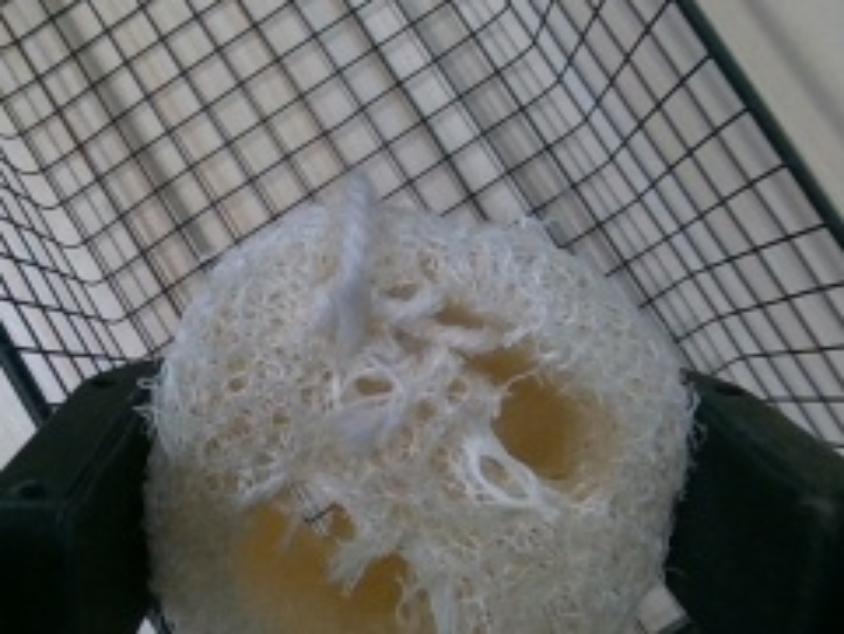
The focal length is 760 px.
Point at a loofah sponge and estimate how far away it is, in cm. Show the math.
Pixel: (418, 415)
Edges: (153, 410), (665, 543)
Size in the image = sqrt((665 - 153)**2 + (543 - 410)**2) = 529 px
Physical size ~ 5.1 cm
Distance from the camera = focal length * physical size / size in the image = 760 * 5.1 / 529 = 7.3 cm
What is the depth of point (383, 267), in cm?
6.7
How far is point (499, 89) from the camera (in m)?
0.22
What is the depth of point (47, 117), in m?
0.23
